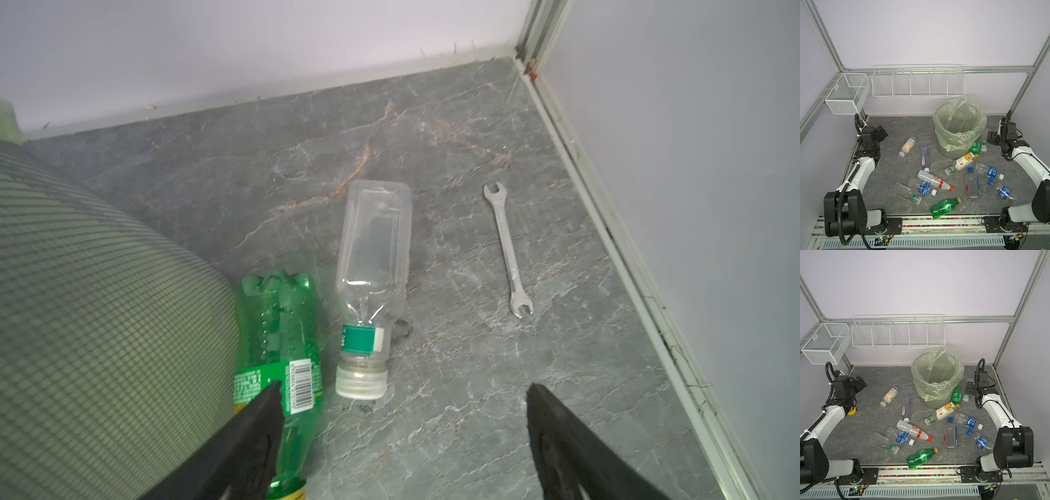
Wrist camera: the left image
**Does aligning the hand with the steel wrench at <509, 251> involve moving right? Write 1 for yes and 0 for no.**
1

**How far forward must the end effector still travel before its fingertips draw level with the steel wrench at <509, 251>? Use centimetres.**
about 18.7 cm

